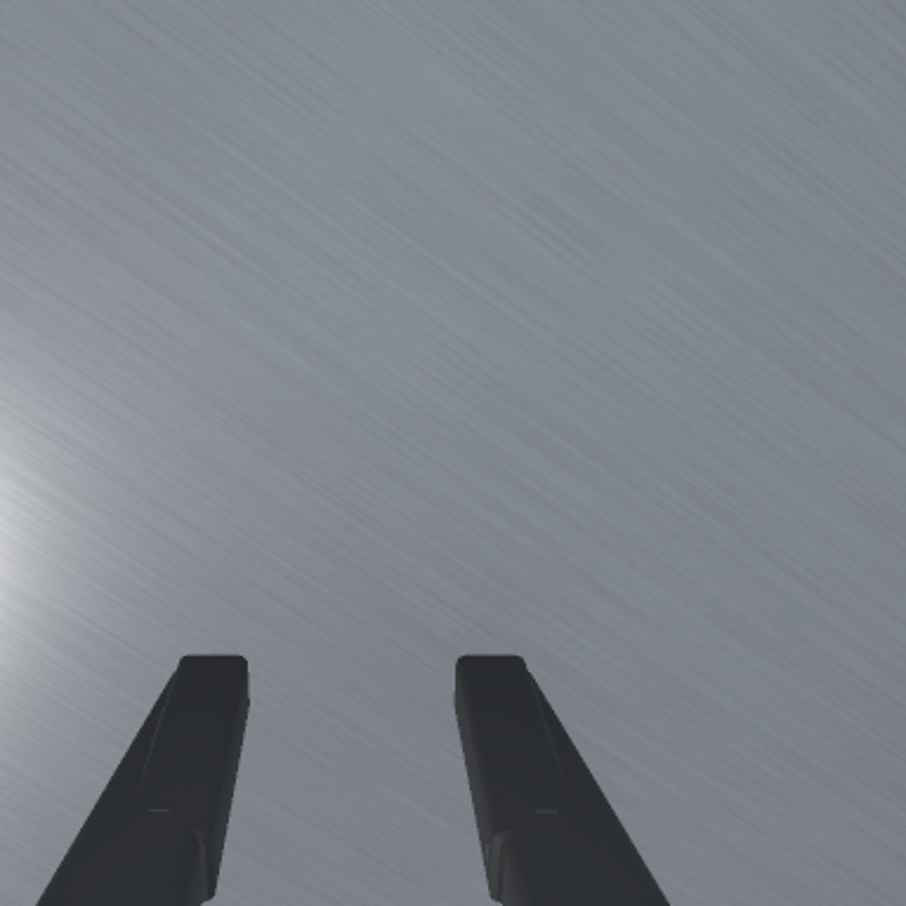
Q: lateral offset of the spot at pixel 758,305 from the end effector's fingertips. That's 4.2 cm to the right.
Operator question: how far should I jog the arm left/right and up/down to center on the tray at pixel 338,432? 0.2 cm to the left and 2.3 cm up in the gripper frame.
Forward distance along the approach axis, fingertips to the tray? About 1.2 cm, forward only.
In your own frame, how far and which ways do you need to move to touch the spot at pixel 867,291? That's 5.2 cm to the right, 3.9 cm up and 1.1 cm forward.
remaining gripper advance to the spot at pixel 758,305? Approx. 1.2 cm.
